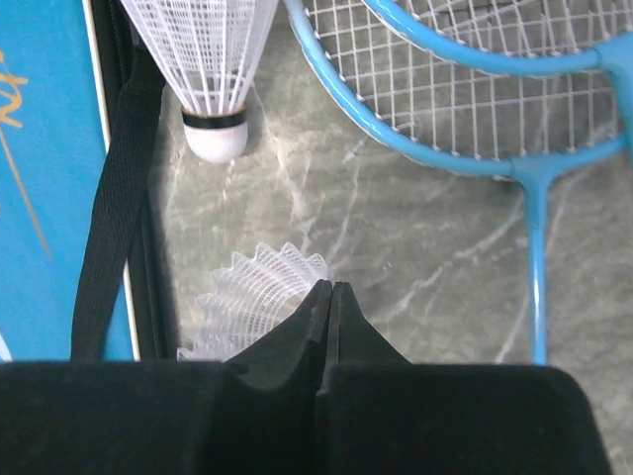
**Question:** Estimate the true distance between point (373,361) and point (307,94). No need to be exact.
**Answer:** 15 cm

**Question:** Where along the depth axis is point (622,189), counting from the camera? No need to be exact.
**Answer:** 19 cm

**Question:** Find which of point (404,89) and point (373,361) lies farther from the camera.
**Answer:** Point (404,89)

**Question:** What's the distance to point (307,183) from the camera position? No need to be exact.
**Answer:** 21 cm

**Question:** camera to point (514,257) distance pls
No need to be exact.
**Answer:** 20 cm

